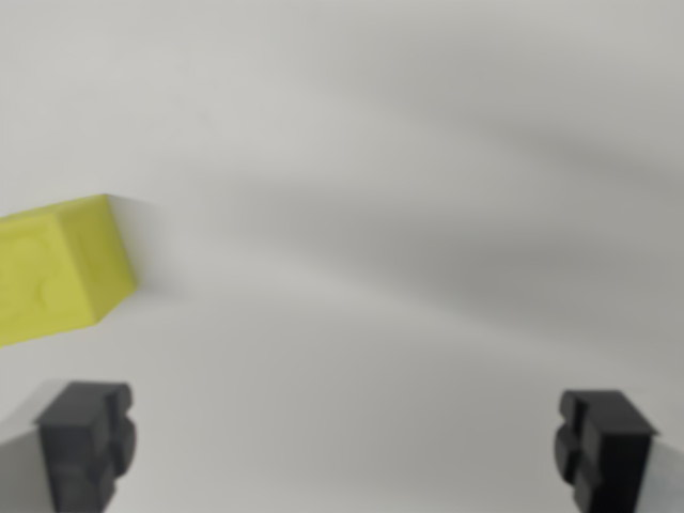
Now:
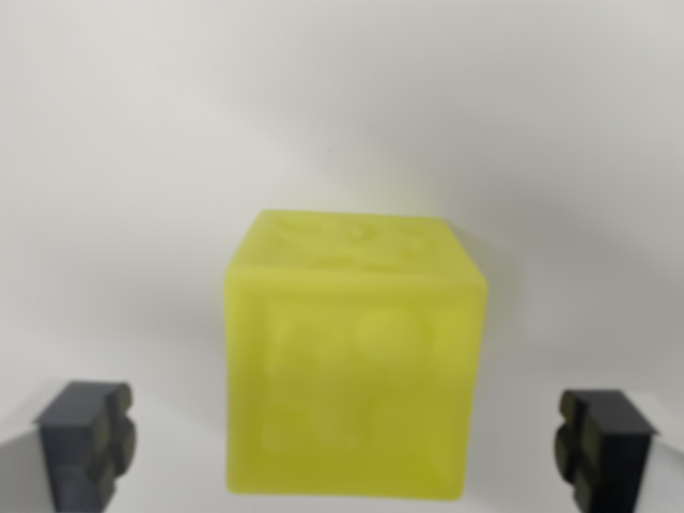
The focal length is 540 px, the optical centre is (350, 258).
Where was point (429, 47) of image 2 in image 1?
[56, 107]
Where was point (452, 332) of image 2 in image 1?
[54, 240]
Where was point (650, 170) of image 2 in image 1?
[197, 137]
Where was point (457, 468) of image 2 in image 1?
[87, 306]
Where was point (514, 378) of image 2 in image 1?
[180, 271]
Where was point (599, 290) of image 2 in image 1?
[202, 208]
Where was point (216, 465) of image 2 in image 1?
[37, 370]
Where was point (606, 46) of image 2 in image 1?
[144, 81]
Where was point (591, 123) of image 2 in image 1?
[155, 121]
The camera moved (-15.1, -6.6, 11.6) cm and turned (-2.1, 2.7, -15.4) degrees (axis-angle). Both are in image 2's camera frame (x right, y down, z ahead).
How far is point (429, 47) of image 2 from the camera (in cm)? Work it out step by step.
In image 1: (56, 107)
Lens distortion: small
Corrected for the turn = (56, 107) rotated by (2.1, -2.7, 15.4) degrees = (74, 2)
Disparity in x = 74 - 429 = -355 px
Pixels from centre = 74 - 350 = -276 px
Depth = (focal length · move right - pixels from centre · move ahead) / disparity = (540 · (-15.1) - (-276) · 11.6) / (-355) = (-8154 - (-3201.6)) / (-355) = -4952.4 / (-355) = 14.0 cm
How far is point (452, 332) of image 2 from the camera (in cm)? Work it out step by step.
In image 1: (54, 240)
Lens distortion: small
Corrected for the turn = (54, 240) rotated by (2.1, -2.7, 15.4) degrees = (38, 136)
Disparity in x = 38 - 452 = -414 px
Pixels from centre = 38 - 350 = -312 px
Depth = (focal length · move right - pixels from centre · move ahead) / disparity = (540 · (-15.1) - (-312) · 11.6) / (-414) = (-8154 - (-3619.2)) / (-414) = -4534.8 / (-414) = 11.0 cm
